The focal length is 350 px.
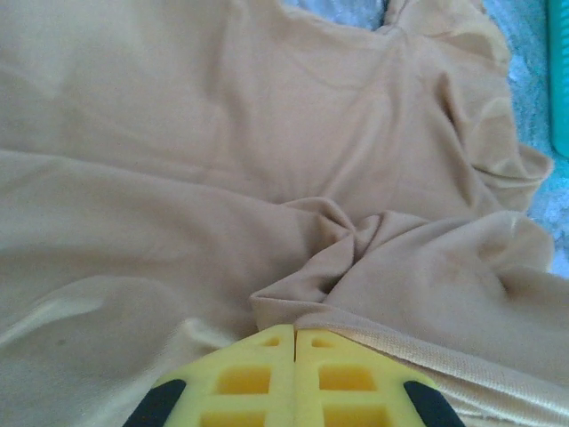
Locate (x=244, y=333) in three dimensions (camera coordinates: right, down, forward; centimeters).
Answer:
(-1.5, 4.1, 12.1)

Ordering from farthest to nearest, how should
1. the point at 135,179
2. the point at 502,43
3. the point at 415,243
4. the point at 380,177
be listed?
the point at 502,43 > the point at 380,177 > the point at 415,243 > the point at 135,179

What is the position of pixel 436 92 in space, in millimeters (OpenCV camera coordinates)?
(98, -81, 231)

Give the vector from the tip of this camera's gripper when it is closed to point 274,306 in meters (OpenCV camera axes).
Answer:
(-0.006, -0.007, 0.015)

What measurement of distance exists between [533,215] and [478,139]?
6.16 inches

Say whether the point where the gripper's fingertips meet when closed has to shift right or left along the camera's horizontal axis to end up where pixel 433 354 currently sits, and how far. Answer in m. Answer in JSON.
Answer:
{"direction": "right", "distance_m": 0.035}

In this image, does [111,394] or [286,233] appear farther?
[286,233]

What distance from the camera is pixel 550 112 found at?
373 millimetres

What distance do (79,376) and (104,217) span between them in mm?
46

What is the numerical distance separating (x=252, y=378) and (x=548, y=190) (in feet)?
1.333

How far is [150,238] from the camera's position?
0.115 metres

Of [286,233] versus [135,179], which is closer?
[135,179]

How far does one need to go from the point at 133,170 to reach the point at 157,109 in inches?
0.94

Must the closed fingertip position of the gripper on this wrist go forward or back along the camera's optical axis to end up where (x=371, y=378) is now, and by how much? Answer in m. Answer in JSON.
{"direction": "back", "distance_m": 0.027}

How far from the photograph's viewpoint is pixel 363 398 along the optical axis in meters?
0.058

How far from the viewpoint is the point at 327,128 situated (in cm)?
17.3

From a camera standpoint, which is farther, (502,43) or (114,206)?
(502,43)

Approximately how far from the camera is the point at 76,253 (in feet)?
0.334

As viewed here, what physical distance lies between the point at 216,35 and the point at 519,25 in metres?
0.341

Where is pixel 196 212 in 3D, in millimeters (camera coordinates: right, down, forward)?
(-33, -1, 126)

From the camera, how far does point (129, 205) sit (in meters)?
0.114

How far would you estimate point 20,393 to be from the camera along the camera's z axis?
87 mm

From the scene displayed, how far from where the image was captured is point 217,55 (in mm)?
140

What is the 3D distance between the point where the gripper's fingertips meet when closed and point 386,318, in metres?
0.031

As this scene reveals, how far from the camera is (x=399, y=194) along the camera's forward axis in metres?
0.202

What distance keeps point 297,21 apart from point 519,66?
10.93 inches

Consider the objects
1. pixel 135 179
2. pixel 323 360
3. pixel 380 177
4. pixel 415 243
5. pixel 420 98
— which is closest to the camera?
pixel 323 360
